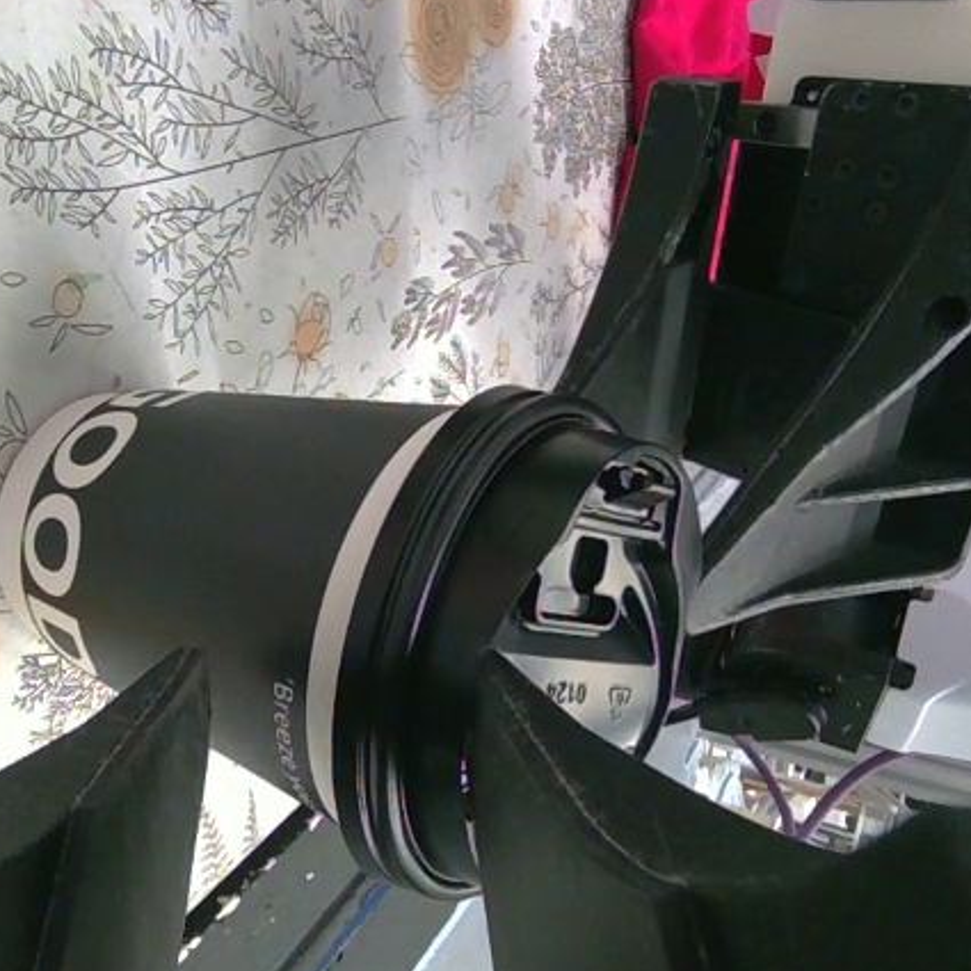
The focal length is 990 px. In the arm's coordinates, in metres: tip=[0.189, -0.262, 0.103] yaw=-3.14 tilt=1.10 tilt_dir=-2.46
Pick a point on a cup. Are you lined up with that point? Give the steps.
Cup: pixel (225, 524)
Where the gripper would land if lowered straight down: (337, 657)
Error right in the image ≈ 0.006 m (as if seen from straight overhead; perspective puts the point's pixel left of the landing spot)
Error up in the image ≈ 0.016 m
Image right, in the arm's axes = (cos(yaw), sin(yaw)) = (cos(-3.14), sin(-3.14)) = (-1.000, -0.002)
Image up, in the arm's axes = (-sin(yaw), cos(yaw)) = (0.002, -1.000)
Move = error right × image right + error up × image up = 0.006 × (-1.000, -0.002) + 0.016 × (0.002, -1.000) = (-0.006, -0.016) m
Goal = tip + move = (0.189, -0.262) + (-0.006, -0.016) = (0.183, -0.278) m
Distance to move = √((-0.006)² + (-0.016)²) = 0.017 m
Lined up (within 0.02 m)? 0.017 < 0.02, so yes
